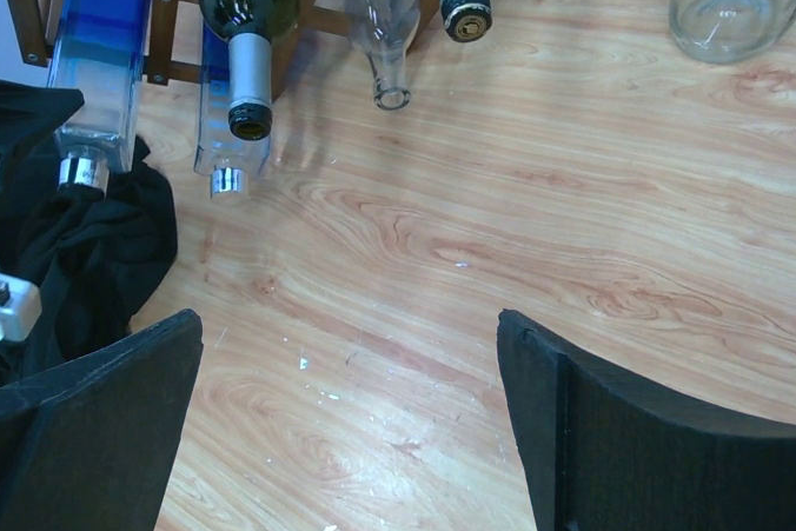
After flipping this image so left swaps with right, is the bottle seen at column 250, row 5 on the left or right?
right
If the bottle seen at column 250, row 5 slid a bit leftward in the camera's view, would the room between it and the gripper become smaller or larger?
larger
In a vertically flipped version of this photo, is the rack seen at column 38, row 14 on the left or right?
left
